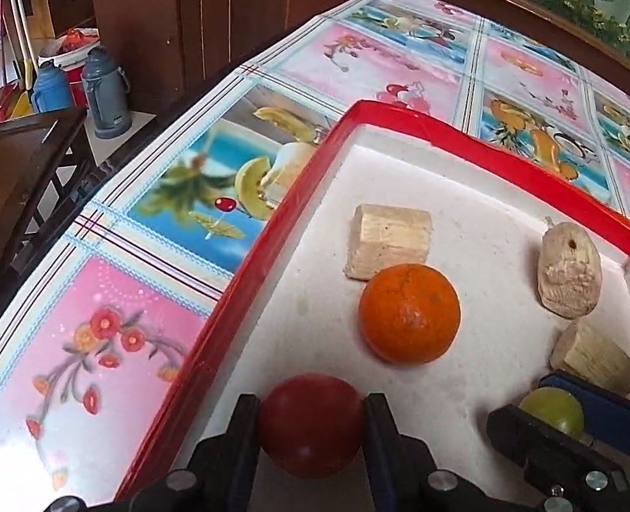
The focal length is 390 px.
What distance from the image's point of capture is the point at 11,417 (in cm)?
9.8

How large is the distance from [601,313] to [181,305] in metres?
0.202

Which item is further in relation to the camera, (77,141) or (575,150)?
(77,141)

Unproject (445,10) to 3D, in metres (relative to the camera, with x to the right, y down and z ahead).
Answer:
(0.164, -0.318, 0.410)

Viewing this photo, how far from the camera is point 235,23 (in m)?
1.178

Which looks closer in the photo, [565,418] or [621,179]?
[565,418]

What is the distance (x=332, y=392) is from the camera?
0.339ft

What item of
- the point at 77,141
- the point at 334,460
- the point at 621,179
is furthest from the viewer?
the point at 77,141

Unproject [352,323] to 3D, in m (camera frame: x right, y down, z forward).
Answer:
(0.014, 0.025, 0.145)

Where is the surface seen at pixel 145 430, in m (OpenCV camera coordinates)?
(-0.056, 0.056, 0.111)

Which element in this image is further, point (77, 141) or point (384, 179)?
point (77, 141)

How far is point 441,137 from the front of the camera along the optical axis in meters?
0.191

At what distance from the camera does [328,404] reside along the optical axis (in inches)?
3.93

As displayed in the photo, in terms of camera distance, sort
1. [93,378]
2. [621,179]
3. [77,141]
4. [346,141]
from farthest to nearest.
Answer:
1. [77,141]
2. [621,179]
3. [346,141]
4. [93,378]

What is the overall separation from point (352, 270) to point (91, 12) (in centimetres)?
203.3

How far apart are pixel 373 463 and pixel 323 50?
281 mm

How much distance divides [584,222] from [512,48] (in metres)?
0.305

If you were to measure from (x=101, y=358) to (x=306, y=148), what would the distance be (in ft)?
0.464

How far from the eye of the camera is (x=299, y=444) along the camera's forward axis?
9.3cm

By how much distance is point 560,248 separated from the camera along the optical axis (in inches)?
5.78

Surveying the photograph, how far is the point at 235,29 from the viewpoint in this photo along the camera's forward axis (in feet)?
3.924

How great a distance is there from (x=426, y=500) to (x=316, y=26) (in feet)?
1.116

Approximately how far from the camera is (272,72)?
235 millimetres
